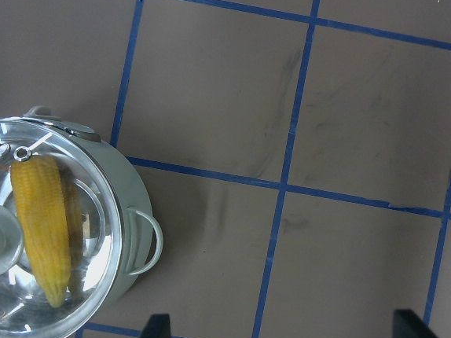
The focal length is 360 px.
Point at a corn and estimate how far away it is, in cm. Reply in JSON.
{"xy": [42, 223], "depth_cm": 41.2}
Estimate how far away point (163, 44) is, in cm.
50.4
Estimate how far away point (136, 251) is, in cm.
40.5
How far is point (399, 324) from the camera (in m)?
0.14
